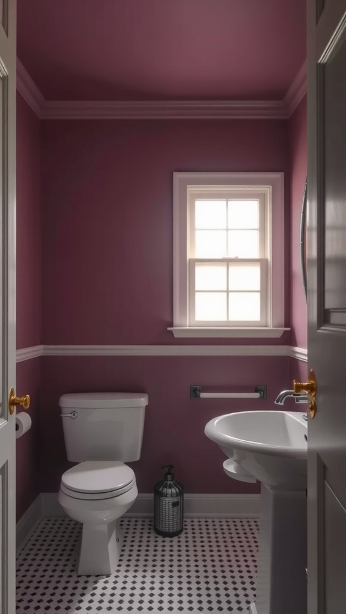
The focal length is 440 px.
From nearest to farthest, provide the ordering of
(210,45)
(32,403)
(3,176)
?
1. (3,176)
2. (210,45)
3. (32,403)

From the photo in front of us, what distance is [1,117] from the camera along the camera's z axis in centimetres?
116

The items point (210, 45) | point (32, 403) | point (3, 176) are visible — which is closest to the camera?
point (3, 176)

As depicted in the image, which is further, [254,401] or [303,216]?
[254,401]

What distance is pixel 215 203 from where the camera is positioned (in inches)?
112

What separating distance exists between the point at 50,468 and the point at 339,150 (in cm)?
259

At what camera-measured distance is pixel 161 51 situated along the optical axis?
2225 millimetres

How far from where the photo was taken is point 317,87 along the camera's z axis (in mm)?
1035

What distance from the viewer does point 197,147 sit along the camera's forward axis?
9.14 ft

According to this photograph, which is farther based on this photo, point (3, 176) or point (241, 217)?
point (241, 217)

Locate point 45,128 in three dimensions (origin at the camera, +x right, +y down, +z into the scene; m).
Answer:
(-0.80, -1.12, 2.79)

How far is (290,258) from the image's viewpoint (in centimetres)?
277

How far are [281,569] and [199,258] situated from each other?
1777 millimetres

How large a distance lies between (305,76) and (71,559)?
9.32 ft

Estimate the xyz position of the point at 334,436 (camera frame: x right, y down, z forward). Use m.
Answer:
(0.33, 0.26, 0.90)

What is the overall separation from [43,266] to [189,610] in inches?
78.9

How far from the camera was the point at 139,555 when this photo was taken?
2.36 m

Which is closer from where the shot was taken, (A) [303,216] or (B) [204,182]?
(A) [303,216]

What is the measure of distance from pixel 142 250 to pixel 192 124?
33.5 inches

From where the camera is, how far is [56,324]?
2.80 m

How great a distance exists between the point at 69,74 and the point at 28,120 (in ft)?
1.23

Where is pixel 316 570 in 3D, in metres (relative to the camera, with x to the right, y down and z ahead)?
(0.33, 0.61, 1.03)

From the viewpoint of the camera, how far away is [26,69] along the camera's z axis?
2.39 metres
